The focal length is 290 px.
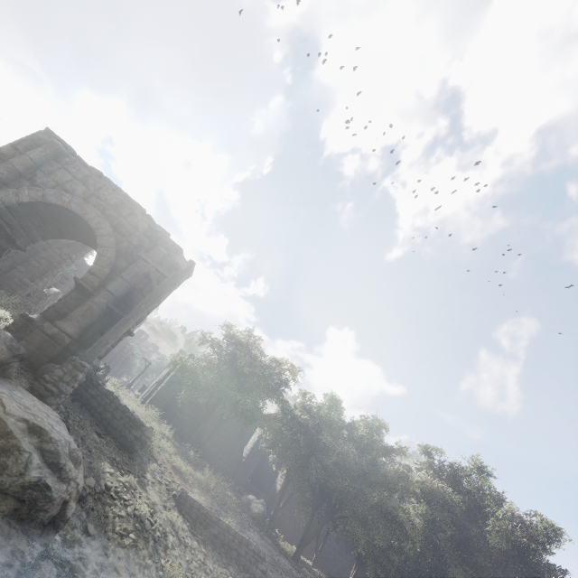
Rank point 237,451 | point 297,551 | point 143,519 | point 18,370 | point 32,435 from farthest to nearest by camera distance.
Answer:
point 237,451, point 297,551, point 18,370, point 143,519, point 32,435

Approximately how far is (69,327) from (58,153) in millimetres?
7025

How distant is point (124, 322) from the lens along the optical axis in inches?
337

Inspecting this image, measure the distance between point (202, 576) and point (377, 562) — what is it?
22.2 metres

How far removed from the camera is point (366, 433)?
15.8 m

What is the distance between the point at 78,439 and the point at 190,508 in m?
4.14

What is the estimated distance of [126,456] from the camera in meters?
8.98

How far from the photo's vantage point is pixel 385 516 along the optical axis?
13.4 m

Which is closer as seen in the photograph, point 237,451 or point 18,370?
point 18,370

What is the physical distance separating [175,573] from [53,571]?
9.00 ft

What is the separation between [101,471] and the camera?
7.37 meters

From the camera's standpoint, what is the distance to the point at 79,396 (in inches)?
366

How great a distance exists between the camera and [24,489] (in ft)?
14.1

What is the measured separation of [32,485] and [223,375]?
619 inches

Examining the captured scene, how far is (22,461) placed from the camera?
432 cm

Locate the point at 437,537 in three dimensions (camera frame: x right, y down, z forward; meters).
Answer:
(9.73, 16.29, 18.92)

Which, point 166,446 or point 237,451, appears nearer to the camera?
point 166,446

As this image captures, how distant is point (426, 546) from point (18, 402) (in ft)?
85.5

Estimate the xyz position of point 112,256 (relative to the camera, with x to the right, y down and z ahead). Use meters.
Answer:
(-6.57, -1.19, 10.76)

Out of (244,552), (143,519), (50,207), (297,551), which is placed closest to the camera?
(143,519)

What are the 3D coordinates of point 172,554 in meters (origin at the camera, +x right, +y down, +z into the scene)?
(-2.78, 6.31, 6.88)

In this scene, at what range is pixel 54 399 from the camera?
719cm

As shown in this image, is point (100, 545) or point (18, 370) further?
point (18, 370)
